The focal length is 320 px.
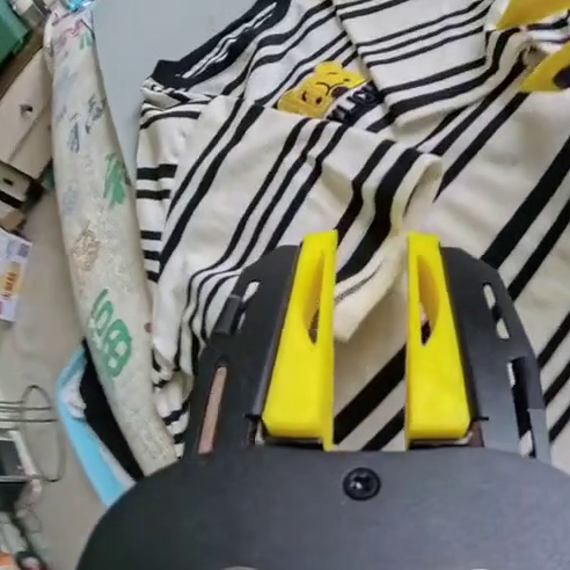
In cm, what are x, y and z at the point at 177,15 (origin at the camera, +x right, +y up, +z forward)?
(-22.6, 45.7, 44.8)

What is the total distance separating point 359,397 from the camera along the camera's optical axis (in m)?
0.201

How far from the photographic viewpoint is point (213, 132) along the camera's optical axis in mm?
293

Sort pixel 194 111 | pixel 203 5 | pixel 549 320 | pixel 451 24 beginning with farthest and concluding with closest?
pixel 203 5, pixel 194 111, pixel 451 24, pixel 549 320

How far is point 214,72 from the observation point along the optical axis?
1.087 ft

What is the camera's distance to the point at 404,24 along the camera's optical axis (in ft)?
0.779

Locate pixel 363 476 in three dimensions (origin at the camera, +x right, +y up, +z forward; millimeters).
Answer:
(12, -35, 53)

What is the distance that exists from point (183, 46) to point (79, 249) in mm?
324

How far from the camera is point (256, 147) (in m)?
0.263

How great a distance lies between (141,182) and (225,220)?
13.6cm

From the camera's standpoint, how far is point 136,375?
0.313 m

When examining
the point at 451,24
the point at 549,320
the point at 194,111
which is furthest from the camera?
the point at 194,111

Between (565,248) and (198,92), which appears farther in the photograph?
(198,92)

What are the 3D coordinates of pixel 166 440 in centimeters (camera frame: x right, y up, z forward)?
(-11.3, -14.2, 28.0)

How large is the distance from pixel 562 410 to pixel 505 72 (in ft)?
0.878

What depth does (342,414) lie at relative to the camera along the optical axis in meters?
0.201

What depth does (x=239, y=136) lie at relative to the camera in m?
0.275

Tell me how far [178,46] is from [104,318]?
389 mm

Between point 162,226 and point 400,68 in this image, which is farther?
point 162,226

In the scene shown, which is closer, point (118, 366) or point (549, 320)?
point (549, 320)

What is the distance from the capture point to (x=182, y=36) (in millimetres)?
411

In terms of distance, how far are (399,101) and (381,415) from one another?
0.778ft

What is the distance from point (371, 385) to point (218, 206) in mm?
187
